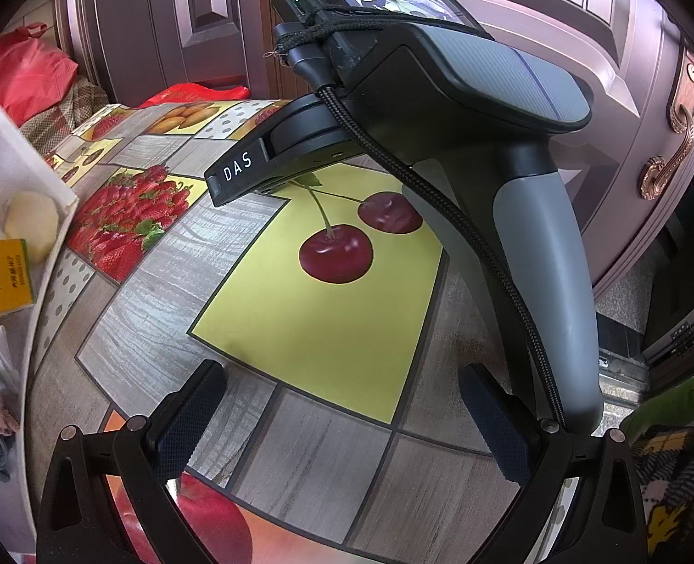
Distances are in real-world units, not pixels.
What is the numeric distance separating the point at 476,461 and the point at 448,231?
9.4cm

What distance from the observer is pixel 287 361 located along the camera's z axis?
11.5cm

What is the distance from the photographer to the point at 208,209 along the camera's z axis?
0.169m

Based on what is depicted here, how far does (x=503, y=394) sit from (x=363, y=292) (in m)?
0.079

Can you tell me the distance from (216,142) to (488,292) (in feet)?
0.823

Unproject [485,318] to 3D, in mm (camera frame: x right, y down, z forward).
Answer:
(49, 13, 91)

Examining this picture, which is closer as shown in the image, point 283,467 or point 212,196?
point 283,467

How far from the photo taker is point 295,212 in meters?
0.166

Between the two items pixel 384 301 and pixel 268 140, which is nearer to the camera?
pixel 268 140

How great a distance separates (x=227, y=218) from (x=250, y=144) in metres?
0.088

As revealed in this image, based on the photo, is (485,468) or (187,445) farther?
(485,468)

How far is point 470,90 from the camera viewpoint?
0.106ft

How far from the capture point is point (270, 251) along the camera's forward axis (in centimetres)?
14.8

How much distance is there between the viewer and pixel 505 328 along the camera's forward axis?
8.1cm

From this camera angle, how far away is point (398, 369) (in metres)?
0.114

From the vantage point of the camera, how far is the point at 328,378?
11.1cm

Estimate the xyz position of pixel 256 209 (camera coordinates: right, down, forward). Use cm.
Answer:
(-5.7, -4.6, 16.7)

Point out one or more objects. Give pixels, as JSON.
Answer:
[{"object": "yellow packet", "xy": [2, 277]}, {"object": "white box", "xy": [30, 172]}]
